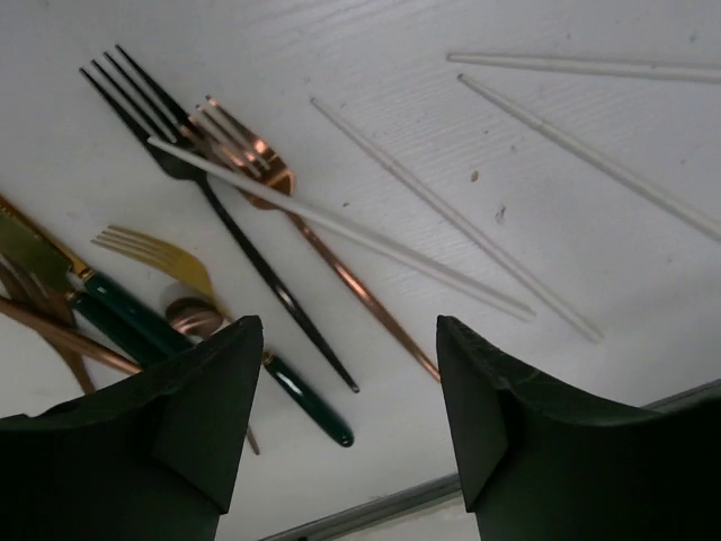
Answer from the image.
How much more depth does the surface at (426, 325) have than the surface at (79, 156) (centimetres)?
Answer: 6.2
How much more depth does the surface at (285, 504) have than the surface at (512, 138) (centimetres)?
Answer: 8.0
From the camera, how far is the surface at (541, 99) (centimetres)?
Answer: 22.4
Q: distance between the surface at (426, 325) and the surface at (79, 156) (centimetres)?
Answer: 20.2
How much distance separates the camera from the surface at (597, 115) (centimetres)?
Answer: 23.1
